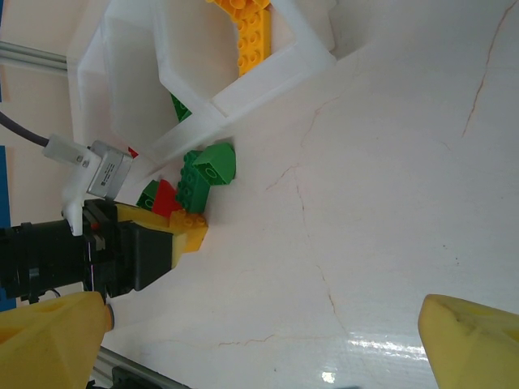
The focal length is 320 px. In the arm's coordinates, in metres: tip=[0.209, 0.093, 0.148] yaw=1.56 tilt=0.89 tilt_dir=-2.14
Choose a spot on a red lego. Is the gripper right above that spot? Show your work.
Red lego: pixel (165, 204)
Where the gripper would land: (430, 245)
Gap right in the picture ≈ -0.290 m
Gap up in the picture ≈ 0.010 m
Picture right, in the arm's axes = (cos(yaw), sin(yaw)) = (cos(1.56), sin(1.56)) = (0.011, 1.000)
Picture up, in the arm's axes = (-sin(yaw), cos(yaw)) = (-1.000, 0.011)
Move = gap right * picture right + gap up * picture up = -0.290 * (0.011, 1.000) + 0.010 * (-1.000, 0.011) = (-0.013, -0.290) m
Target = tip + move = (0.209, 0.093) + (-0.013, -0.290) = (0.196, -0.197) m
Distance to move = sqrt((-0.013)^2 + (-0.290)^2) = 0.290 m
Lined up (within 0.02 m)? 0.290 >= 0.02, so no
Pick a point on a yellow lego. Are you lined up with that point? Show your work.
Yellow lego: pixel (255, 27)
Where the gripper would land: (430, 245)
Gap right in the picture ≈ -0.143 m
Gap up in the picture ≈ 0.172 m
Picture right, in the arm's axes = (cos(yaw), sin(yaw)) = (cos(1.56), sin(1.56)) = (0.011, 1.000)
Picture up, in the arm's axes = (-sin(yaw), cos(yaw)) = (-1.000, 0.011)
Move = gap right * picture right + gap up * picture up = -0.143 * (0.011, 1.000) + 0.172 * (-1.000, 0.011) = (-0.174, -0.141) m
Target = tip + move = (0.209, 0.093) + (-0.174, -0.141) = (0.035, -0.048) m
Distance to move = sqrt((-0.174)^2 + (-0.141)^2) = 0.224 m
Lined up (within 0.02 m)? 0.224 >= 0.02, so no
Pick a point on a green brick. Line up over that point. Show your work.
Green brick: pixel (215, 164)
Where the gripper would land: (430, 245)
Gap right in the picture ≈ -0.182 m
Gap up in the picture ≈ 0.054 m
Picture right, in the arm's axes = (cos(yaw), sin(yaw)) = (cos(1.56), sin(1.56)) = (0.011, 1.000)
Picture up, in the arm's axes = (-sin(yaw), cos(yaw)) = (-1.000, 0.011)
Move = gap right * picture right + gap up * picture up = -0.182 * (0.011, 1.000) + 0.054 * (-1.000, 0.011) = (-0.056, -0.181) m
Target = tip + move = (0.209, 0.093) + (-0.056, -0.181) = (0.153, -0.088) m
Distance to move = sqrt((-0.056)^2 + (-0.181)^2) = 0.189 m
Lined up already (within 0.02 m)? 0.189 >= 0.02, so no
